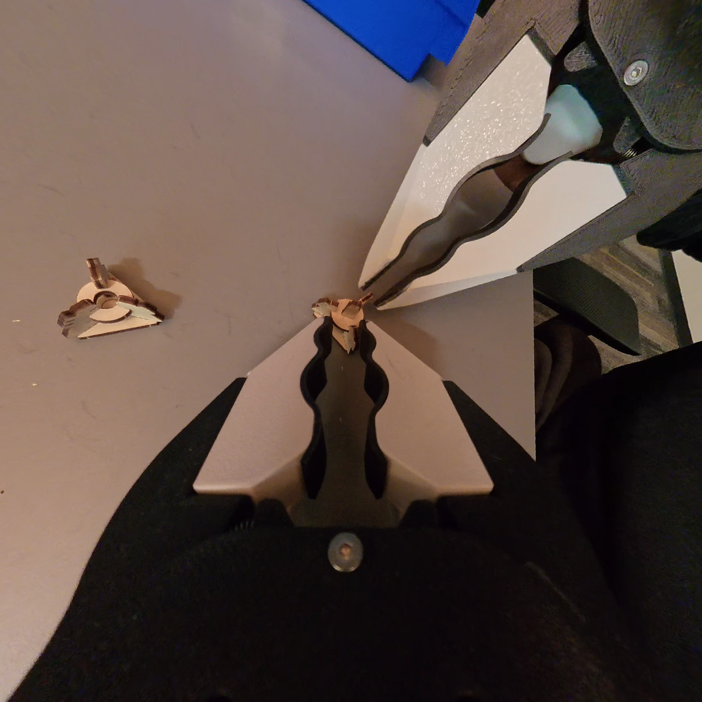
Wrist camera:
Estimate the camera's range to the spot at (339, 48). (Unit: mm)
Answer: 230
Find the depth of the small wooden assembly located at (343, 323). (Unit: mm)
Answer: 150
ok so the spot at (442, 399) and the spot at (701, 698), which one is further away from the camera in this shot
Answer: spot at (701, 698)
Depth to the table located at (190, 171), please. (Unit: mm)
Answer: 153
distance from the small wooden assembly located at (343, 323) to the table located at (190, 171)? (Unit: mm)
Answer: 113
